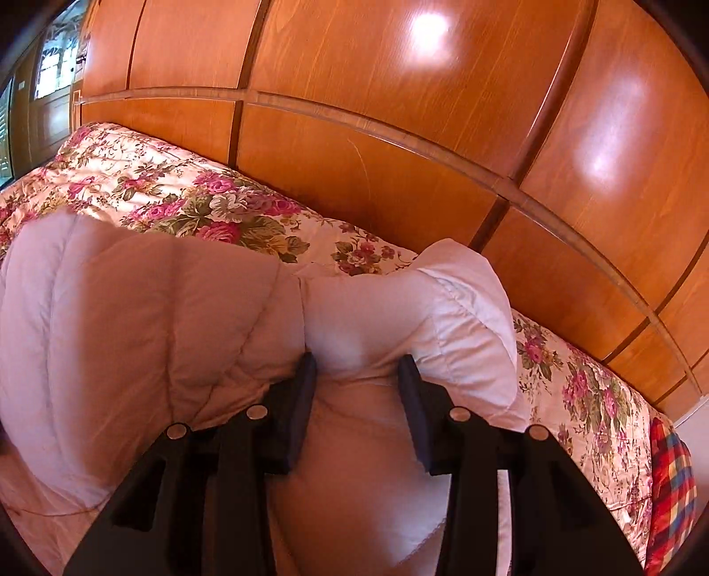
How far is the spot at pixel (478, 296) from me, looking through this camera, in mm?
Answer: 118 mm
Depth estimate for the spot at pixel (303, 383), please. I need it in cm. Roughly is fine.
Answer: 9 cm
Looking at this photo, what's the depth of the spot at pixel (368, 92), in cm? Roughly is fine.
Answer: 25 cm
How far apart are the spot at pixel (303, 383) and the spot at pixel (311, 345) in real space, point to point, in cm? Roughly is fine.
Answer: 2 cm
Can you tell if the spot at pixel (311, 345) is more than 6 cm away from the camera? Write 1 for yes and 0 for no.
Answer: 1
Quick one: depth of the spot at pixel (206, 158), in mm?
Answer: 378 mm
